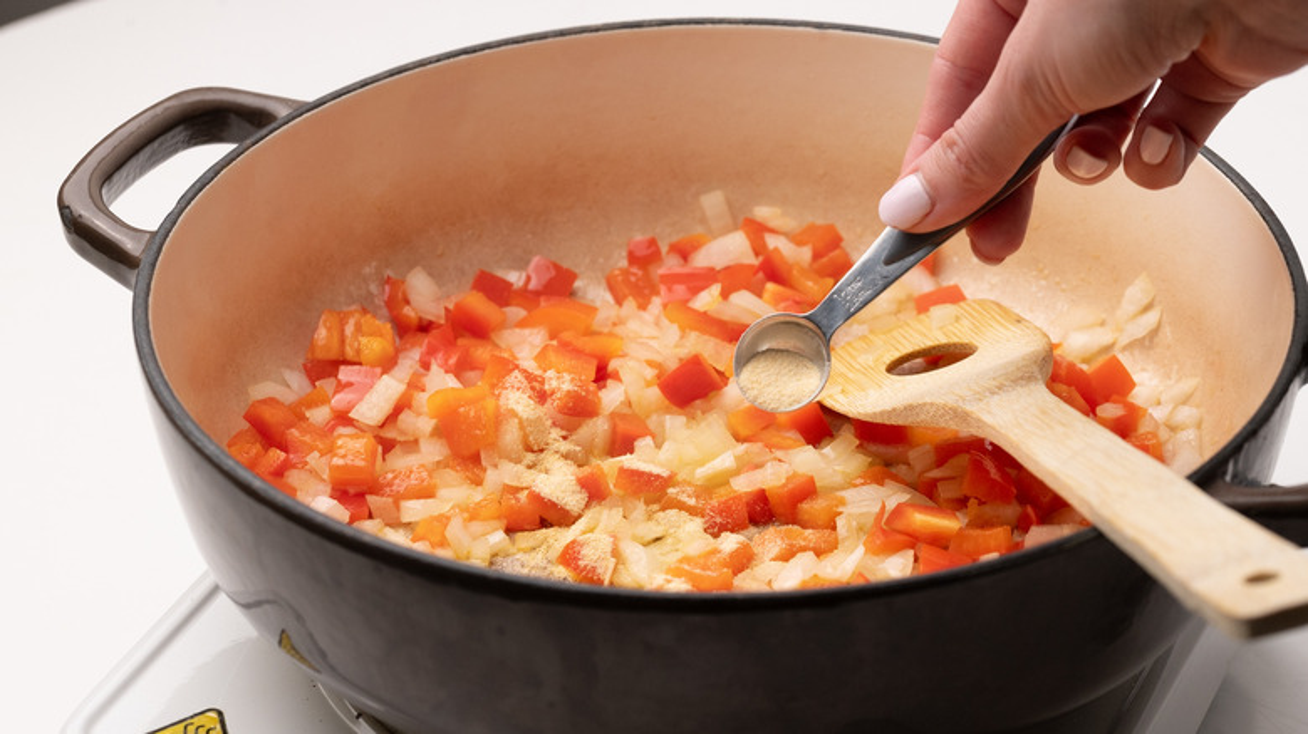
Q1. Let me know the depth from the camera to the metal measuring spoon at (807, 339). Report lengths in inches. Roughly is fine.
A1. 17

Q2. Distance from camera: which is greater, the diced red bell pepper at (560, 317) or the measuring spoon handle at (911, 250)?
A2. diced red bell pepper

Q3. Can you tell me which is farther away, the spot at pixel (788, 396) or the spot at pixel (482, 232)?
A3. spot at pixel (482, 232)

